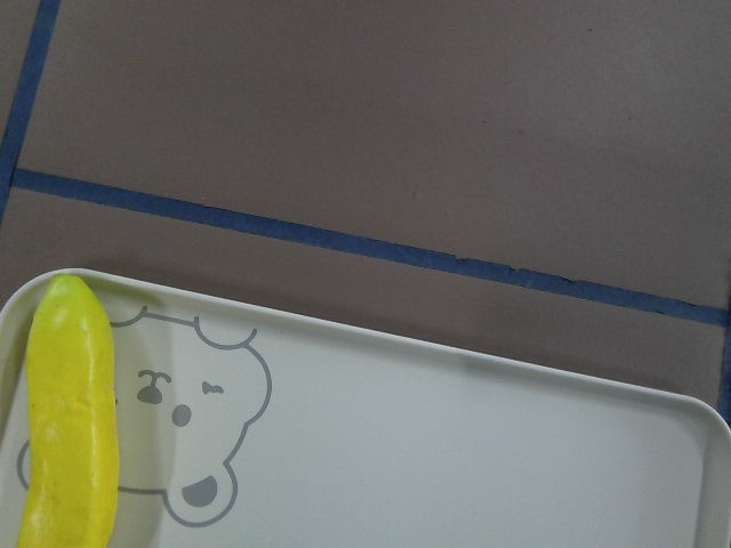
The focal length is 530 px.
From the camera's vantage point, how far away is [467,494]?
275 mm

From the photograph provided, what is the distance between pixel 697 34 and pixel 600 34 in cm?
6.4

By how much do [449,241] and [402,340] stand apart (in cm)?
6.0

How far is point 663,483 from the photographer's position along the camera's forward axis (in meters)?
0.29

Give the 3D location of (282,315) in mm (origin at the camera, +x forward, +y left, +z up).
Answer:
(267, 42, -19)

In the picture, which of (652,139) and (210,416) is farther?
(652,139)

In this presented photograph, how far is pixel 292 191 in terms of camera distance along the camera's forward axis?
0.28 metres

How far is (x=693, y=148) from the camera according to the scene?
12.27 inches

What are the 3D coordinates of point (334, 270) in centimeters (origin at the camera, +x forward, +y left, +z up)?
(27.9, 1.7, 0.4)

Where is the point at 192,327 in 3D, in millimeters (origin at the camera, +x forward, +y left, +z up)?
(267, 87, -25)

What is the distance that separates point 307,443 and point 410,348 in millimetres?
71

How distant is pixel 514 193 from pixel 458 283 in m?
0.06

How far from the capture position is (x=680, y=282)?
30.3cm

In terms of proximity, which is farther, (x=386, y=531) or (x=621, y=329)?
(x=621, y=329)

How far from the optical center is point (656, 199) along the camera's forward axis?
0.31 meters

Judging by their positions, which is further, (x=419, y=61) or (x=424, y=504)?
(x=419, y=61)

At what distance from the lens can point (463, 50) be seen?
300 mm

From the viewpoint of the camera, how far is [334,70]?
0.951ft

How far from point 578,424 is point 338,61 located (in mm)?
236

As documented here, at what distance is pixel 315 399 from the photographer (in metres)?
0.27

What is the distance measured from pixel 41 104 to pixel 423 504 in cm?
28.2
